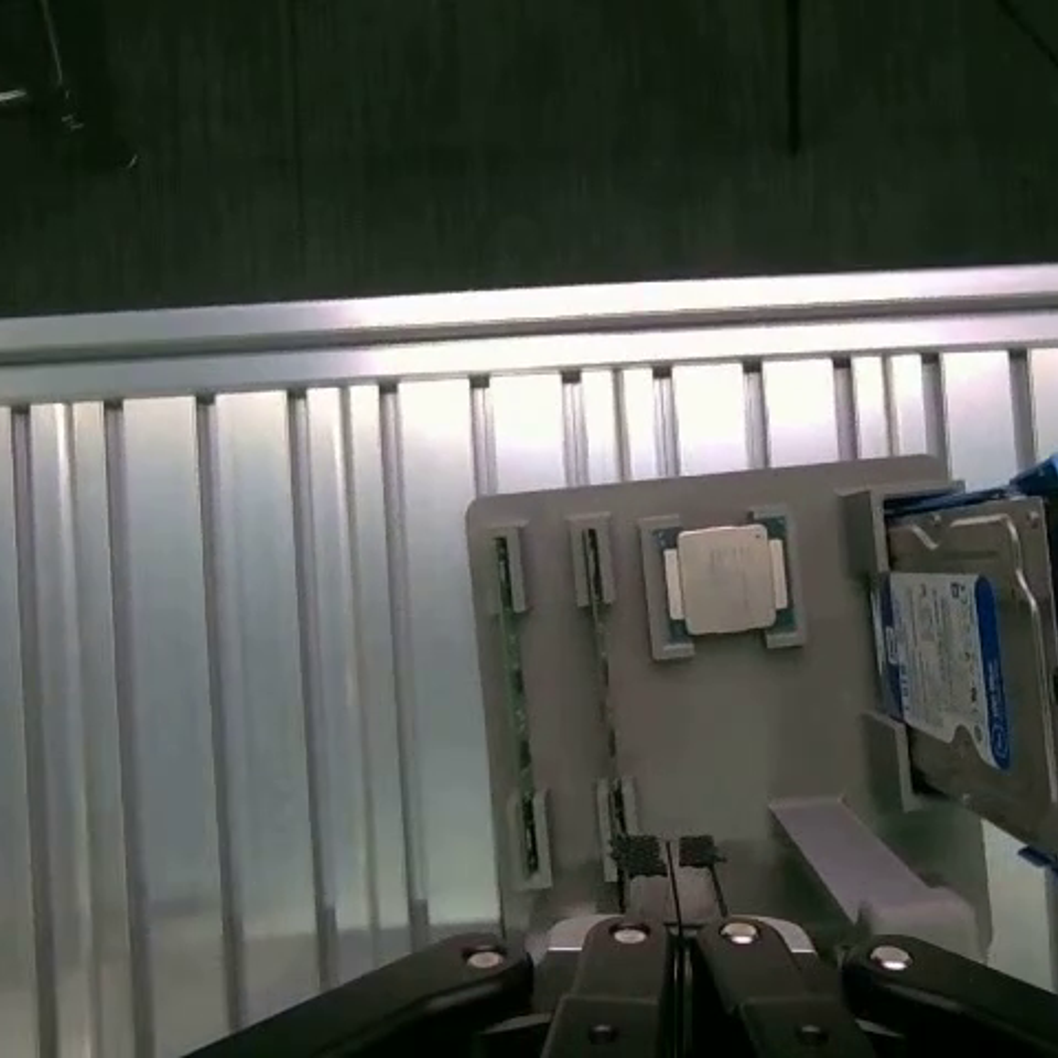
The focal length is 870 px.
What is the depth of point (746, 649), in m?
0.369
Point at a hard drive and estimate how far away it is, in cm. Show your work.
Position in the image: (1010, 596)
Opposite edges: (1004, 492), (1023, 840)
Apparent size = sqrt((1023 - 1004)**2 + (840 - 492)**2) = 349 px
Actual size ~ 10.2 cm
Distance from the camera = focal length * actual size / apparent size = 870 * 10.2 / 349 = 25.4 cm
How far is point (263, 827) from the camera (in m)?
0.369
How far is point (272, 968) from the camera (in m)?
0.367
